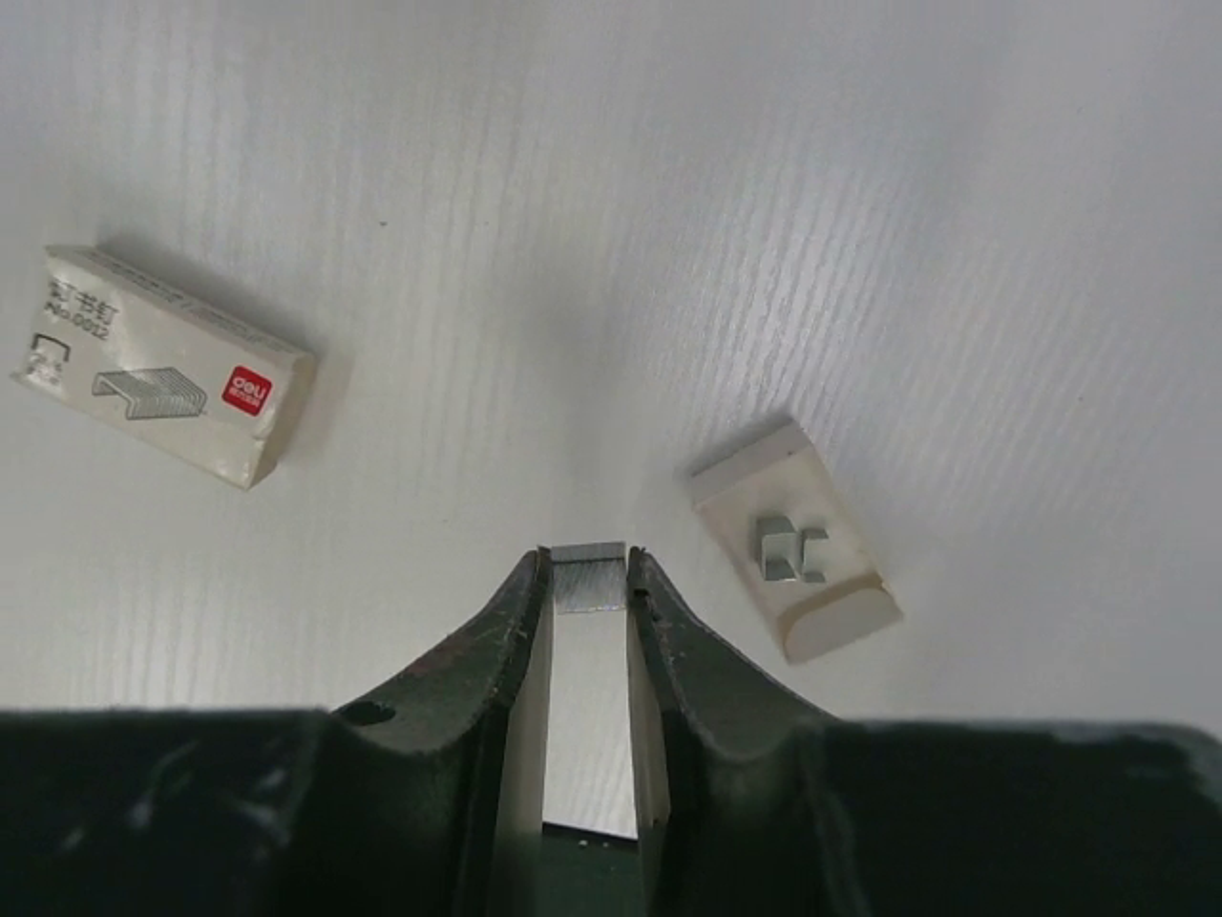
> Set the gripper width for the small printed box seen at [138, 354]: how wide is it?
1.3 inches
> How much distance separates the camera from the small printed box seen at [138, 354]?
6.0 inches from the camera.
